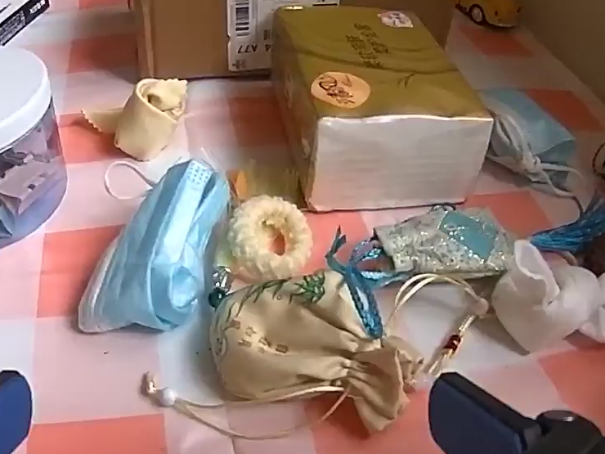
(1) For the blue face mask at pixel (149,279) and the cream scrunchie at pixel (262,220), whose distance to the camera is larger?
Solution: The cream scrunchie
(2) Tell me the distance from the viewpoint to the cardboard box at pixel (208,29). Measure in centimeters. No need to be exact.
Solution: 38 centimeters
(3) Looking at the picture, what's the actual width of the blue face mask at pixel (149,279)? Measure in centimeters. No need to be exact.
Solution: 5 centimeters
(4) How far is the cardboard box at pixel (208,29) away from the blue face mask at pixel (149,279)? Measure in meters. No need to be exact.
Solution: 0.21 meters
